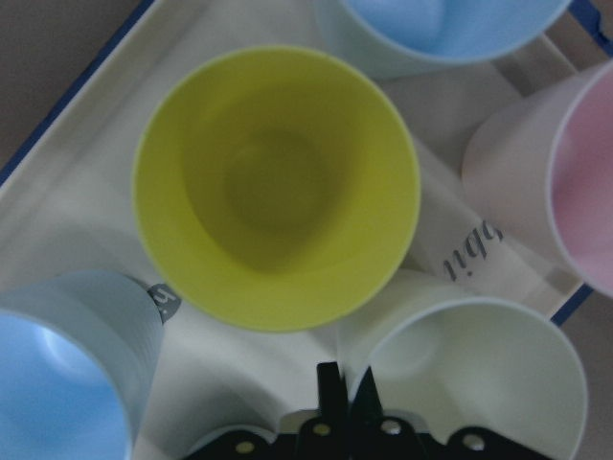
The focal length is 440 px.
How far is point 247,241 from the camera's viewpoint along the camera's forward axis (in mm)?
185

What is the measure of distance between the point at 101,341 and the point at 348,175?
101 mm

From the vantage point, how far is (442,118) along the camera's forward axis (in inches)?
7.87

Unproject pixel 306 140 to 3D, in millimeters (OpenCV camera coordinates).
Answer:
(-1, -38, 187)

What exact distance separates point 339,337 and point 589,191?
125 millimetres

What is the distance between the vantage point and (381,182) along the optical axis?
14.1 centimetres

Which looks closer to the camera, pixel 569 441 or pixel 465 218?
pixel 569 441

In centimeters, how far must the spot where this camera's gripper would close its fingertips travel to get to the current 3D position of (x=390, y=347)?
5.9

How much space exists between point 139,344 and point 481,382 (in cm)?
13.8

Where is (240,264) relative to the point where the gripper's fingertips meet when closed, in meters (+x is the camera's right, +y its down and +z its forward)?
(-0.038, -0.045, 0.005)

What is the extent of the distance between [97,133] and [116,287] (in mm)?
67

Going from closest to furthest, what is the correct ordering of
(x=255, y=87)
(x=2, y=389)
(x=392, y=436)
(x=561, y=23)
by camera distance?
(x=392, y=436)
(x=255, y=87)
(x=2, y=389)
(x=561, y=23)

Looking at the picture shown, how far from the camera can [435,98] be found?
7.82 inches

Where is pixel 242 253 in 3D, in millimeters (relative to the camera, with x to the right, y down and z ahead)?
(-26, 9, 175)

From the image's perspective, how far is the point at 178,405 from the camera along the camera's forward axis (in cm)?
21.1

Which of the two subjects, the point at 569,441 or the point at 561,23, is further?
the point at 561,23

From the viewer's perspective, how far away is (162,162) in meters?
0.128

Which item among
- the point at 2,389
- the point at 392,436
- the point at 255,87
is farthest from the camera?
the point at 2,389

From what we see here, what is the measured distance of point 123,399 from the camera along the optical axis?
0.125 meters

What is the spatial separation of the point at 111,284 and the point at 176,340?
0.044 meters

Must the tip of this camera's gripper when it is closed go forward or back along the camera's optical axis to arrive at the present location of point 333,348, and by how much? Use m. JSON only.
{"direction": "forward", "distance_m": 0.053}

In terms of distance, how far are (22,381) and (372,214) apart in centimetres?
15.7

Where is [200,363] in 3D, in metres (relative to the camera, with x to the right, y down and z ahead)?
(-0.051, 0.062, 0.209)

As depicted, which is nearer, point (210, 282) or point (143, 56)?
point (210, 282)

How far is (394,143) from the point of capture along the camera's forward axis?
125 mm

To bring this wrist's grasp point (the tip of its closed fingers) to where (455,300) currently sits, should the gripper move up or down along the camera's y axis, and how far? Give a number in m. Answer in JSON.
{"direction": "up", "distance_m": 0.036}

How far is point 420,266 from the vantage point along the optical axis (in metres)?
0.209
